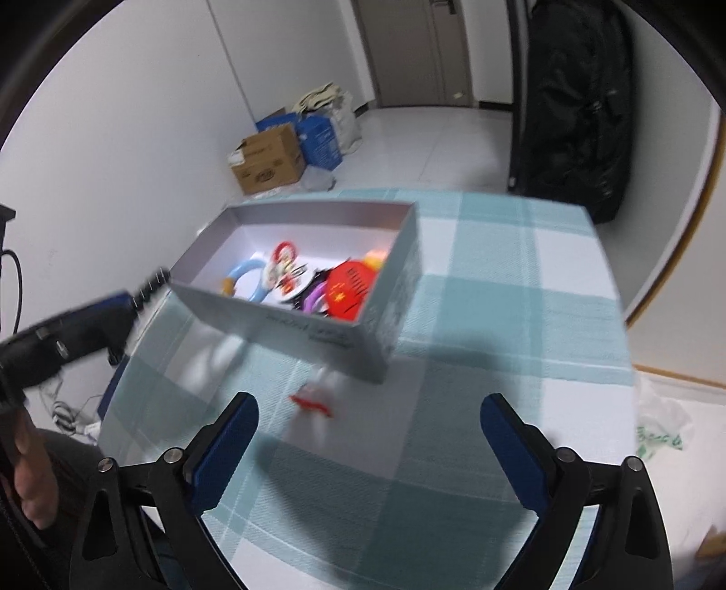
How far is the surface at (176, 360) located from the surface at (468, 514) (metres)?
approx. 0.256 m
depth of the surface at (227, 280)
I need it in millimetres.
approx. 244 mm
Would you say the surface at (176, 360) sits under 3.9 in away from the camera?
no
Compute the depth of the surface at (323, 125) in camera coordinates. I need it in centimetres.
approx. 110.7 cm
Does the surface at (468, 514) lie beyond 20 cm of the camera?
no
